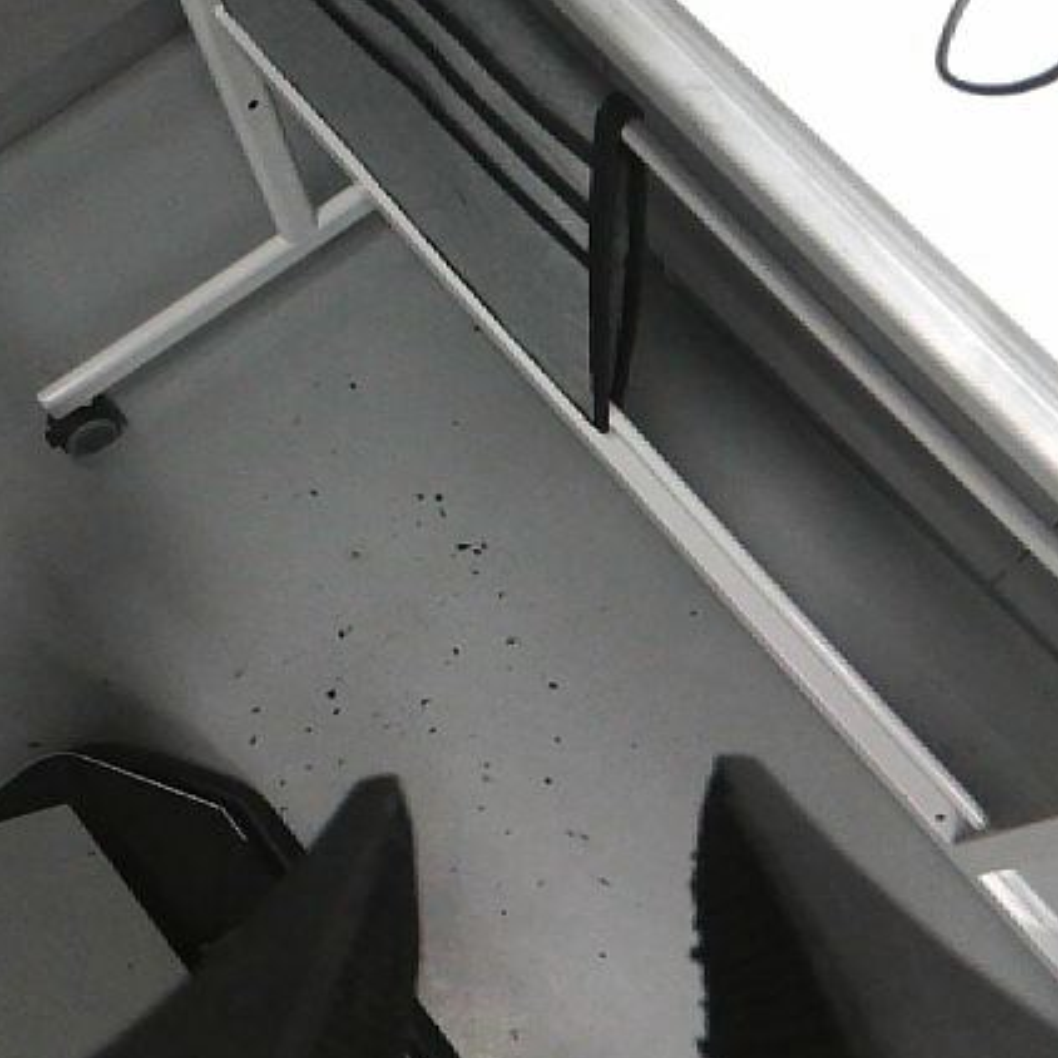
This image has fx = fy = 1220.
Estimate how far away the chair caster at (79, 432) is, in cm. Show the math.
Actual size: about 7.3 cm
Edge pixels: (49, 446), (122, 413)
Apparent size = sqrt((122 - 49)^2 + (446 - 413)^2) = 80 px
Depth = focal length * actual size / apparent size = 1220 * 7.3 / 80 = 111.3 cm
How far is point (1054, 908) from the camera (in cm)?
61.2
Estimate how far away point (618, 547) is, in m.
1.13
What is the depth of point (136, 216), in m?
1.26
